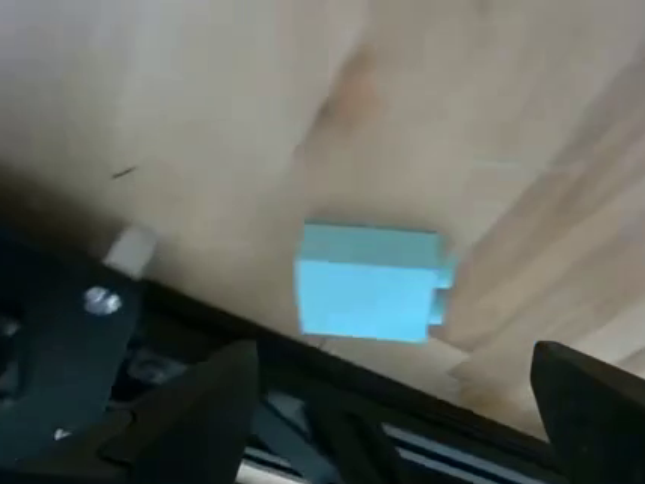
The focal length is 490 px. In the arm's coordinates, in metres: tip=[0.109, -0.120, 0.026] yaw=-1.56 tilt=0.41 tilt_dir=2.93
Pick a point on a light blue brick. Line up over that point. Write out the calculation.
Light blue brick: pixel (371, 282)
Going straight down, the gripper lands at: (405, 261)
Gap right in the image ≈ -0.009 m
Gap up in the image ≈ -0.007 m
Image right, in the arm's axes = (cos(yaw), sin(yaw)) = (cos(-1.56), sin(-1.56)) = (0.011, -1.000)
Image up, in the arm's axes = (-sin(yaw), cos(yaw)) = (1.000, 0.011)
Move = gap right · image right + gap up · image up = -0.009 · (0.011, -1.000) + (-0.007) · (1.000, 0.011) = (-0.007, 0.009) m
New position = tip + move = (0.109, -0.120) + (-0.007, 0.009) = (0.102, -0.111) m
Length of the move = √((-0.007)² + 0.009²) = 0.011 m
Lined up before moving (within 0.02 m)? 0.011 < 0.02, so yes
